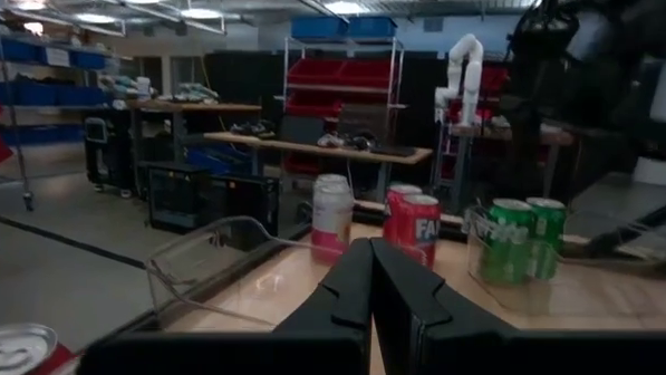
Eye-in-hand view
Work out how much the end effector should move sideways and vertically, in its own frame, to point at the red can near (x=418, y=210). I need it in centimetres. 11.3 cm right, 14.9 cm down
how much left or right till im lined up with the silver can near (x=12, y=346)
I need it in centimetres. 18.1 cm left
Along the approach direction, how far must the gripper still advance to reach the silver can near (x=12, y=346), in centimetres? about 5.4 cm
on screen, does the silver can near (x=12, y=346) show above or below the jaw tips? below
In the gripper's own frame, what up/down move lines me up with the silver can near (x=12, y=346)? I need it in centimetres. 8.6 cm down
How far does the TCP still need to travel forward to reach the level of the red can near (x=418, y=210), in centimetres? about 39.3 cm
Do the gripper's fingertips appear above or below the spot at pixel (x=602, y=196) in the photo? below
